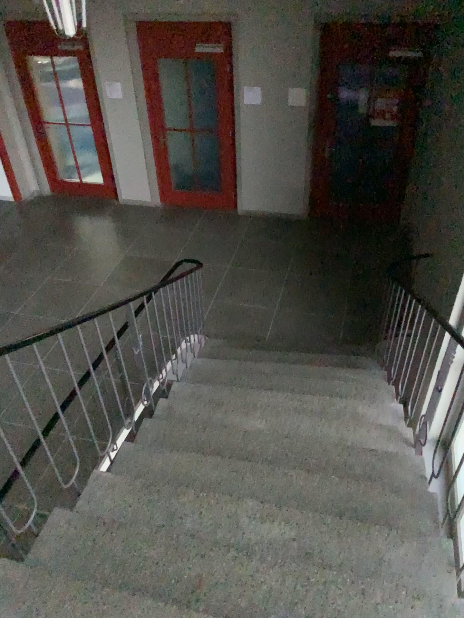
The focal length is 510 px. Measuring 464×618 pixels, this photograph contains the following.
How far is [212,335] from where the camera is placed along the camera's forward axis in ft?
16.0

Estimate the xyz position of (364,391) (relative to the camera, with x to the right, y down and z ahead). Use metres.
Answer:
(0.99, 0.66, 3.79)

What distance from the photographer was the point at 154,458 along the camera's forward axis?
266 centimetres

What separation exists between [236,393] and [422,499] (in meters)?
1.51

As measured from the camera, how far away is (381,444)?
2971 millimetres

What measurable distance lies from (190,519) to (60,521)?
0.53m

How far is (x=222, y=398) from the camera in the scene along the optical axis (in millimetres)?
3537

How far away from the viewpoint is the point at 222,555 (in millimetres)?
1972

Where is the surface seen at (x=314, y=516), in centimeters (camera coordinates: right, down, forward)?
(36, 94, 224)

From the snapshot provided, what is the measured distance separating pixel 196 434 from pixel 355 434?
96cm

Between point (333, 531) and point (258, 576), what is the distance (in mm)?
438

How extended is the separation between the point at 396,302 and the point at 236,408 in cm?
175

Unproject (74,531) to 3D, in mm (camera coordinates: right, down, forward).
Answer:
(-617, 905, 2023)

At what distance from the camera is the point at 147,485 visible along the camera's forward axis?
94.9 inches

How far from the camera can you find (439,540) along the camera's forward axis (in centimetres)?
219

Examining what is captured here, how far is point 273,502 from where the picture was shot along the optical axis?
233 cm

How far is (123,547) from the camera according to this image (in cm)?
197
